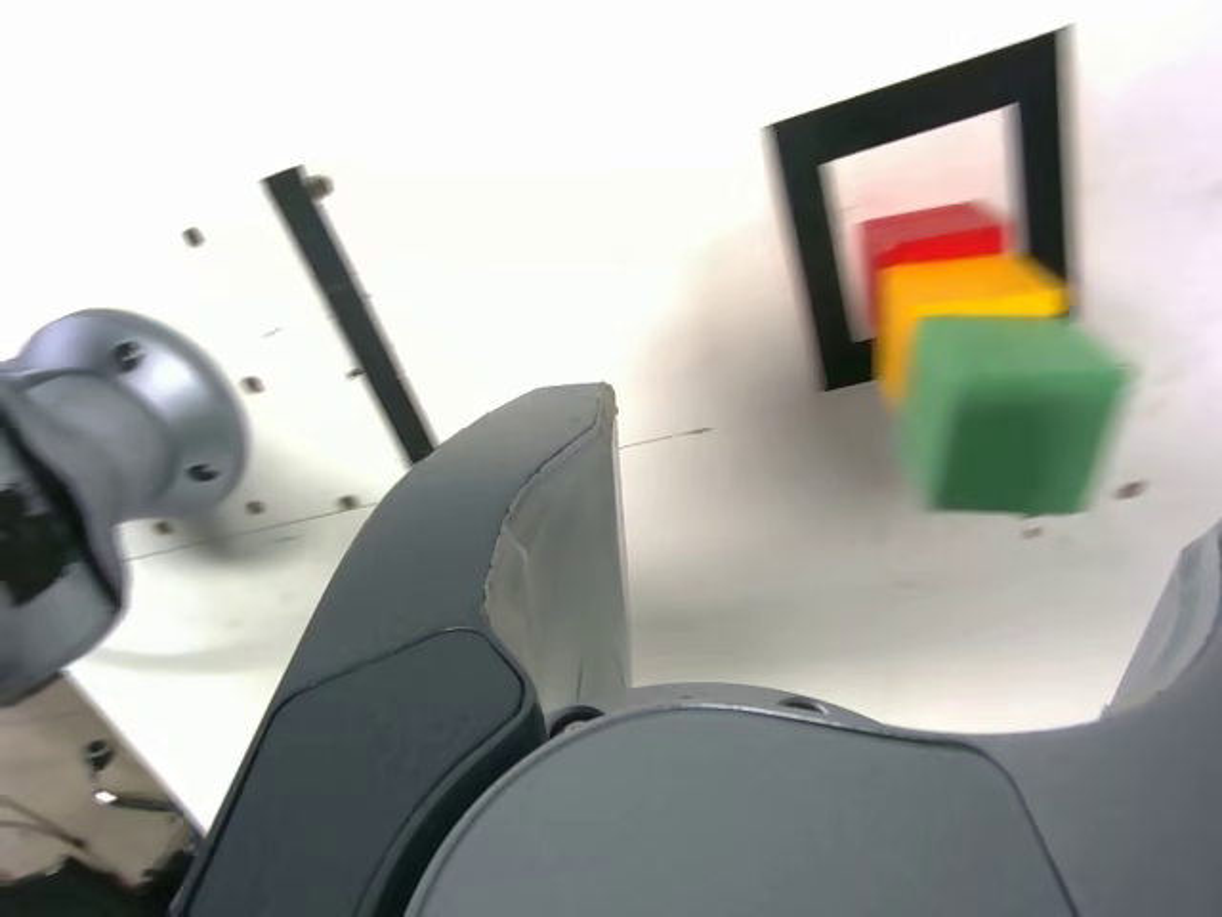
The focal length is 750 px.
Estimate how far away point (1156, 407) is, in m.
0.295
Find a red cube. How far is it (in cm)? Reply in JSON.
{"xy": [961, 230], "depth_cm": 23.9}
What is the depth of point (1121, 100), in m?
0.246
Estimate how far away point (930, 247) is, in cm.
23.9
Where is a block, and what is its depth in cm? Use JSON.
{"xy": [1007, 411], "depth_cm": 17.9}
